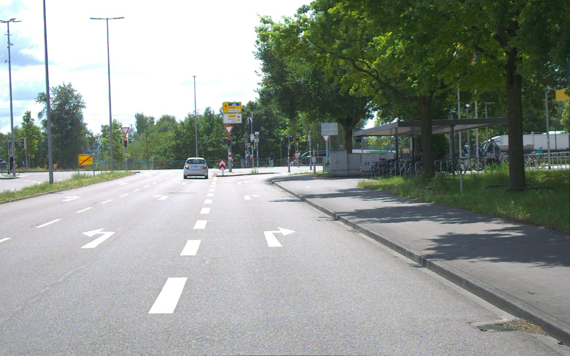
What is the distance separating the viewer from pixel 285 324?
9.55 meters

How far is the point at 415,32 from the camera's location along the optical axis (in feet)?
89.2

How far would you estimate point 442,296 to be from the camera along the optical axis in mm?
11424

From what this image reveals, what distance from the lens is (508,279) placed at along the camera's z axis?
37.9ft

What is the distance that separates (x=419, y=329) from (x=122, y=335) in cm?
267

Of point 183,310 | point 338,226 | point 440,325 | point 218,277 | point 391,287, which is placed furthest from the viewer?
point 338,226

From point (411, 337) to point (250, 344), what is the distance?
1.38m

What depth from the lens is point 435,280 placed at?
12.9 metres

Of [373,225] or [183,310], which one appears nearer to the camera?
[183,310]

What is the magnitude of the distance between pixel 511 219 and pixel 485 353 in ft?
43.4

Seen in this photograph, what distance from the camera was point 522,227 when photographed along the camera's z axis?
62.6 feet

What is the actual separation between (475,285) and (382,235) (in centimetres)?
763

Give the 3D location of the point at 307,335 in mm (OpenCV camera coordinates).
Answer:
(212, 1400, 8915)

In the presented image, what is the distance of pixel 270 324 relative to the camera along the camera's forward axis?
9524 millimetres

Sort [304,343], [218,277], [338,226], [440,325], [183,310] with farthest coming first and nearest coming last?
[338,226]
[218,277]
[183,310]
[440,325]
[304,343]

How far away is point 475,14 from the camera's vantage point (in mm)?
26392

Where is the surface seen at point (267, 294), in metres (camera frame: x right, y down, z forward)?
(-0.18, 1.37, 11.66)

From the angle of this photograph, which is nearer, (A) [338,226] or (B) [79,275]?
(B) [79,275]

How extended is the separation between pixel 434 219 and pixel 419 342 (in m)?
13.9

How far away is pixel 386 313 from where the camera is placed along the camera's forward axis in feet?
33.5

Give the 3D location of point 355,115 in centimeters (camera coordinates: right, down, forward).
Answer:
(461, -372, 6444)

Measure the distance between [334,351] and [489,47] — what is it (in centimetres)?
2529

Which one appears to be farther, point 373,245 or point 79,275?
point 373,245
